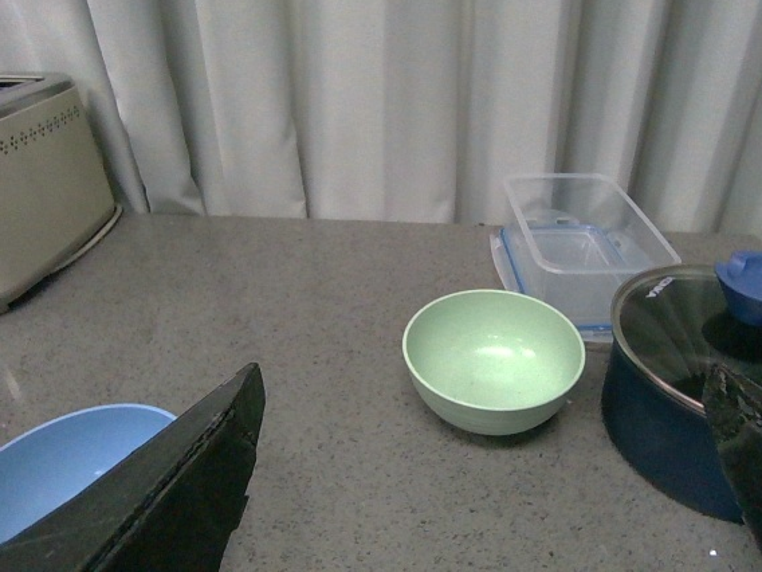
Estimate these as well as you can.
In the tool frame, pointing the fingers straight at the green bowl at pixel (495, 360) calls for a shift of 46 mm to the right and 230 mm down.
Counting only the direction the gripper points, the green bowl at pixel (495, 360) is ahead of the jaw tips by 269 mm.
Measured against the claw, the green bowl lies right.
